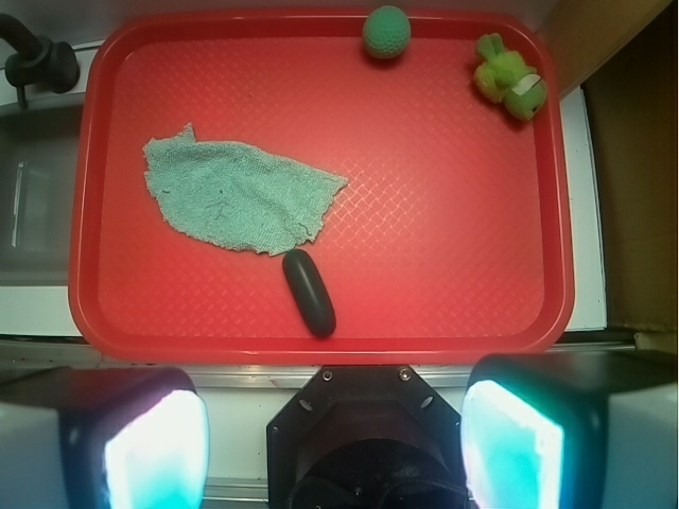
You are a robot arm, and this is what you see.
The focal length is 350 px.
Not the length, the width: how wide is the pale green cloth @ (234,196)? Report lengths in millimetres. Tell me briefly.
The width across the pale green cloth @ (234,196) works out to 87mm.
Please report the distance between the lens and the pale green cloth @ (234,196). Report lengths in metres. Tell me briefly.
The z-distance from the camera to the pale green cloth @ (234,196) is 0.291m.
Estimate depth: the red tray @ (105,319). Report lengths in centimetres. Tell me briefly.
The red tray @ (105,319) appears at a camera distance of 28.5cm.
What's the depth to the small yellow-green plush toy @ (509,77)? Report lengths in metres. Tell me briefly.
The camera sees the small yellow-green plush toy @ (509,77) at a depth of 0.278m.
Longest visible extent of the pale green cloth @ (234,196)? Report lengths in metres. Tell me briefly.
The actual length of the pale green cloth @ (234,196) is close to 0.158m.
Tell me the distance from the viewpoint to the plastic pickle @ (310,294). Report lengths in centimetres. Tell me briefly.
From the viewpoint of this photo, the plastic pickle @ (310,294) is 26.8cm away.
